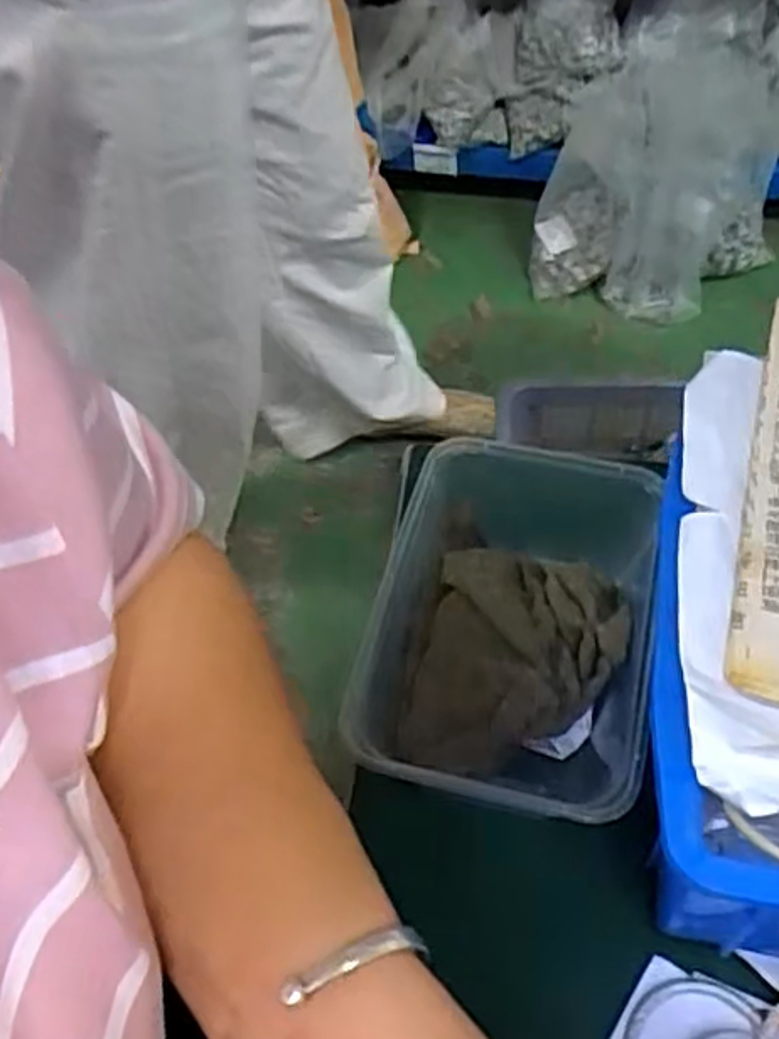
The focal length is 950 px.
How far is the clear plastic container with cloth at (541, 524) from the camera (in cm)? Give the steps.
Edges: (505, 443), (507, 809)
Physical span ≈ 15.4 cm
Span in pixels = √((507 - 505)² + (809 - 443)²) = 366 px
Distance = focal length · physical span / span in pixels = 950 · 15.4 / 366 = 40.0 cm
